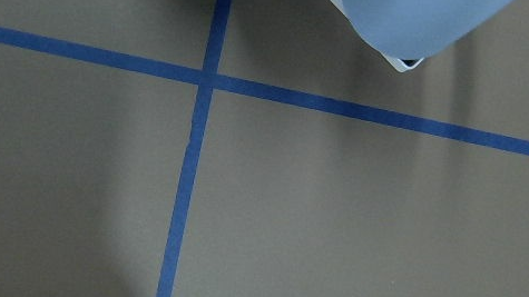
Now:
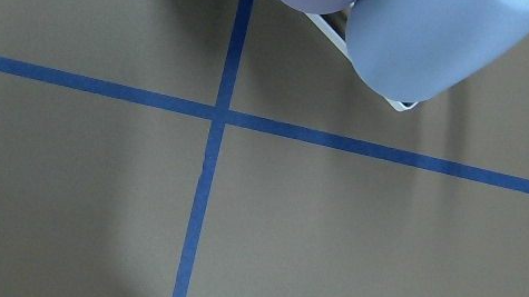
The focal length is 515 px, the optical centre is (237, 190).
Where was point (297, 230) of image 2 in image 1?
[292, 202]
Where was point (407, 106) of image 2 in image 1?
[408, 65]
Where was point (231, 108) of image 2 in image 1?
[219, 72]
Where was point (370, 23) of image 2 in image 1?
out of view
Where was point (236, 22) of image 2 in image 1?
out of view
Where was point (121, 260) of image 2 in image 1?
[105, 237]
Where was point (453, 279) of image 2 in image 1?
[459, 251]
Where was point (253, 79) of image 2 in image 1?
[241, 39]
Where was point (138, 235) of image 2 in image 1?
[122, 209]
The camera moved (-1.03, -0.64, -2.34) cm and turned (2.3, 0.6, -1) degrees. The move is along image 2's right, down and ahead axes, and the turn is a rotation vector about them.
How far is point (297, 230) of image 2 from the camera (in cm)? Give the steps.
In image 1: (292, 202)
Lens distortion: small
With the camera's turn undone = (292, 202) rotated by (-2.3, -0.6, 1) degrees = (286, 224)
Disparity in x = 286 - 297 = -11 px
Pixels from centre = 286 - 237 = 49 px
Depth = (focal length × move right - pixels from centre × move ahead) / disparity = (515 × (-1.03) - 49 × (-2.34)) / (-11) = (-530.45 - (-114.66)) / (-11) = -415.79 / (-11) = 37.8 cm
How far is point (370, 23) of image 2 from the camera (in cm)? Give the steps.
In image 1: out of view, so can't triangulate
Estimated depth ≈ 28.7 cm
